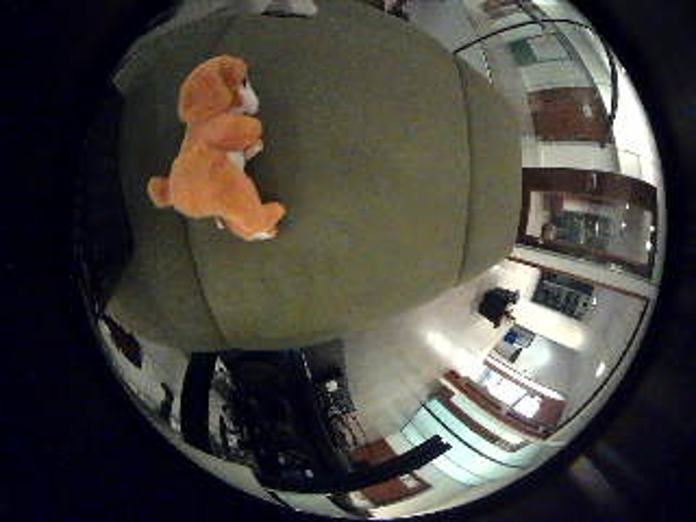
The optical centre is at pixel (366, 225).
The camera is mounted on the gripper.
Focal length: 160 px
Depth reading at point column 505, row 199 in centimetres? 50.6 centimetres
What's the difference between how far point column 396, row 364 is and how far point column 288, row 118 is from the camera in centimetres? 87.8 centimetres
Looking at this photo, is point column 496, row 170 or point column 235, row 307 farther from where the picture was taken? Point column 496, row 170
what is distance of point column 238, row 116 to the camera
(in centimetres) 9.9 centimetres
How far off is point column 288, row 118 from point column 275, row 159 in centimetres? 6.0 centimetres
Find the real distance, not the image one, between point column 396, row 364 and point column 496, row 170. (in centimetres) 150.8 centimetres
